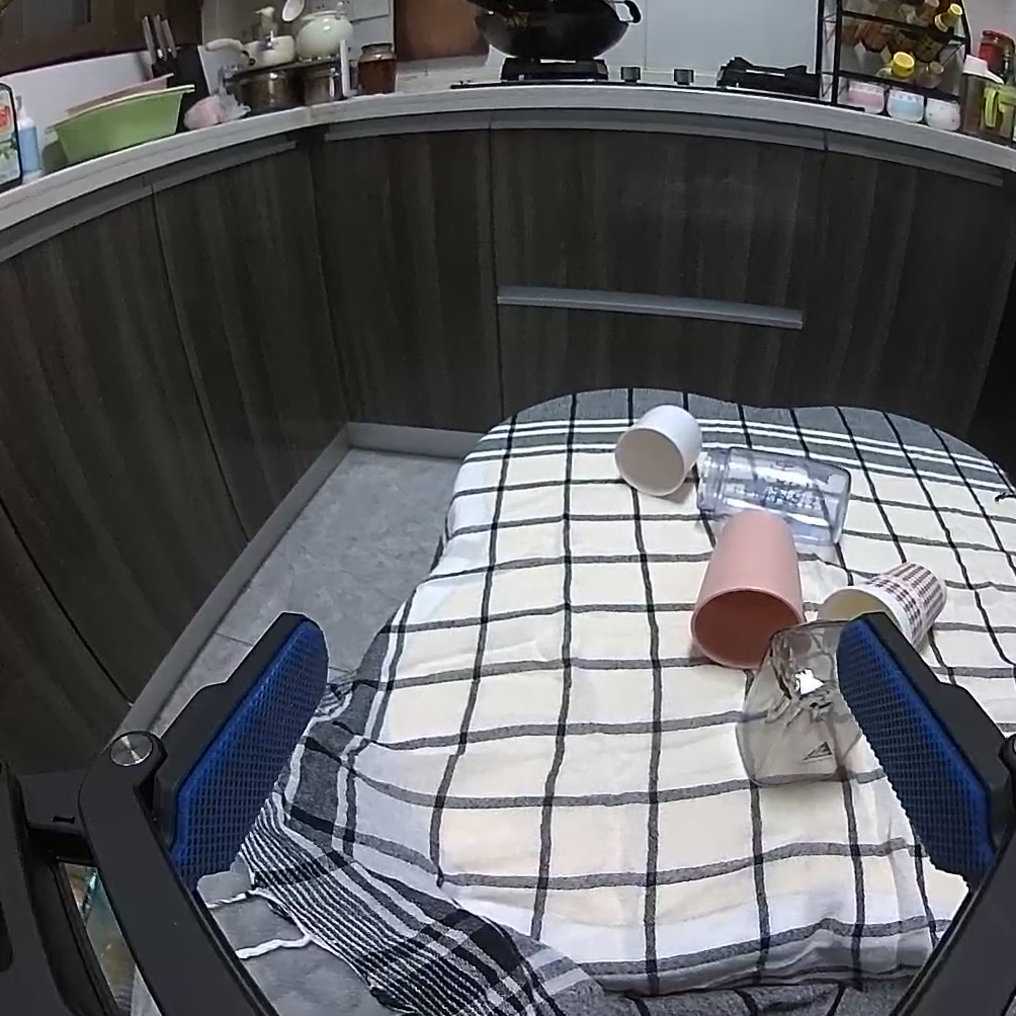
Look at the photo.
Operator: Tell which is farther away: the white cup seen at (x=659, y=451) or the pink cup seen at (x=749, y=597).
Robot: the white cup
Operator: Determine the physical width of the white cup seen at (x=659, y=451).
Robot: about 3.3 inches
